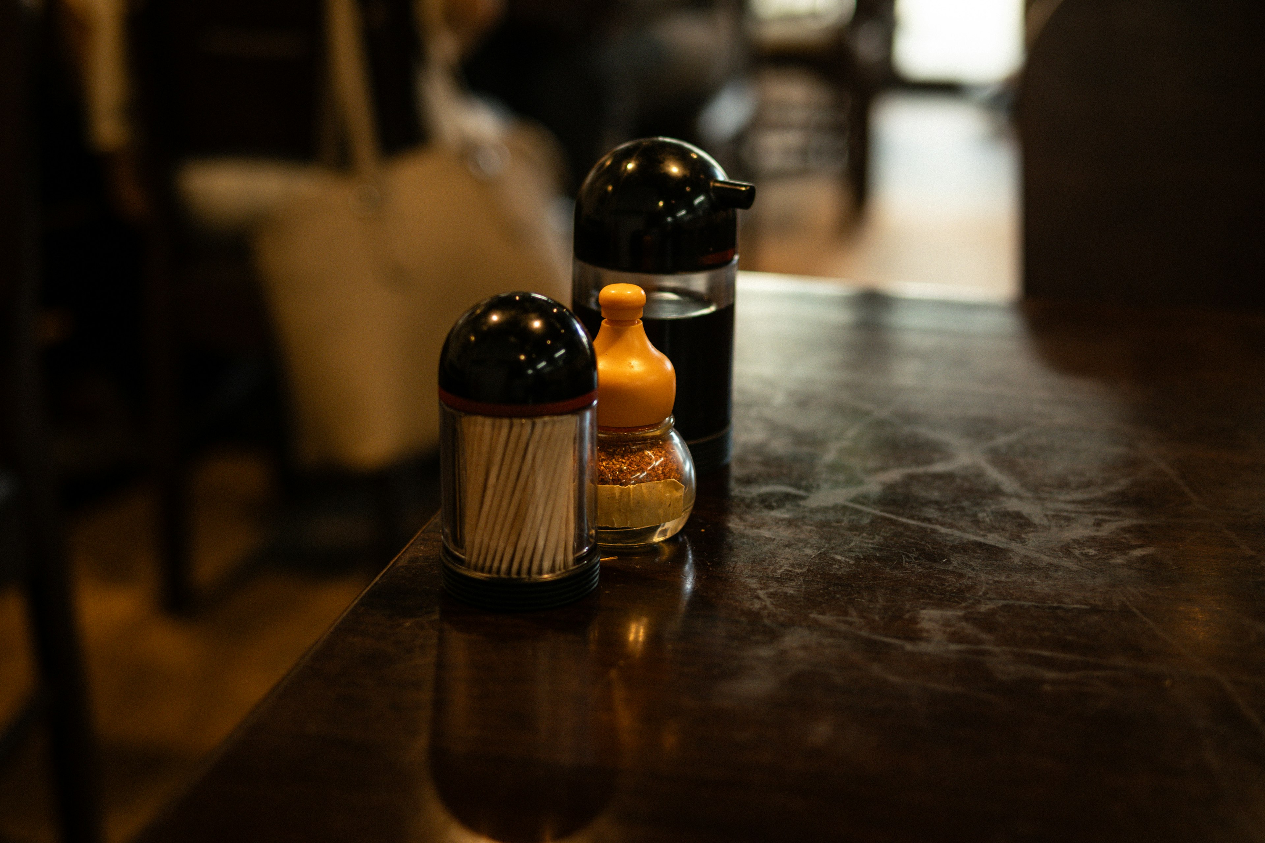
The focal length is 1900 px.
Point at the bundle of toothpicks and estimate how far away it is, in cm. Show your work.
Pixel: (519, 494)
Opposite edges: (518, 419), (519, 575)
Size in pixels = sqrt((519 - 518)**2 + (575 - 419)**2) = 156 px
Physical size ~ 4.6 cm
Depth = focal length * physical size / size in pixels = 1900 * 4.6 / 156 = 56.0 cm
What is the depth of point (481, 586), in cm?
55.7
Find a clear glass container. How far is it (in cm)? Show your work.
Pixel: (686, 344)
Opposite edges: (640, 273), (729, 455)
Size in pixels = sqrt((729 - 640)**2 + (455 - 273)**2) = 203 px
Physical size ~ 6.9 cm
Depth = focal length * physical size / size in pixels = 1900 * 6.9 / 203 = 64.6 cm
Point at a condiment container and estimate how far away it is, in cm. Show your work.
Pixel: (676, 269)
Opposite edges: (635, 140), (719, 467)
Size in pixels = sqrt((719 - 635)**2 + (467 - 140)**2) = 338 px
Physical size ~ 11.1 cm
Depth = focal length * physical size / size in pixels = 1900 * 11.1 / 338 = 62.4 cm
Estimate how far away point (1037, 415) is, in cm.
72.0
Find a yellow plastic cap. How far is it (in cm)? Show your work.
Pixel: (630, 364)
Opposite edges: (616, 285), (640, 426)
Size in pixels = sqrt((640 - 616)**2 + (426 - 285)**2) = 143 px
Physical size ~ 4.5 cm
Depth = focal length * physical size / size in pixels = 1900 * 4.5 / 143 = 59.8 cm
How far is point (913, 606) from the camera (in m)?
0.562
